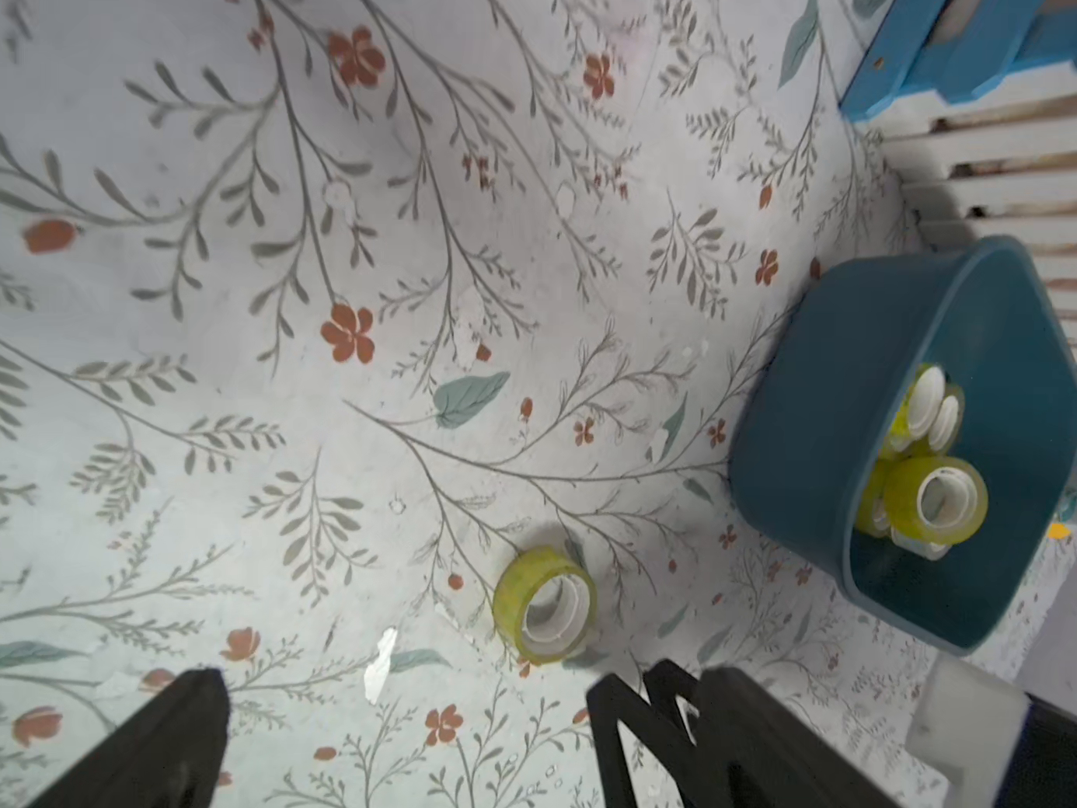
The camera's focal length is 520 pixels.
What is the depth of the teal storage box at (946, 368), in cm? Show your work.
Real span: about 16.1 cm
Opposite edges: (839, 583), (1013, 238)
Span in pixels = sqrt((1013 - 839)^2 + (583 - 238)^2) = 386 px
Depth = focal length * real span / span in pixels = 520 * 16.1 / 386 = 21.7 cm
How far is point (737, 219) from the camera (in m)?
0.241
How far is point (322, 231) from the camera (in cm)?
16.0
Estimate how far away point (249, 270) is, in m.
0.153
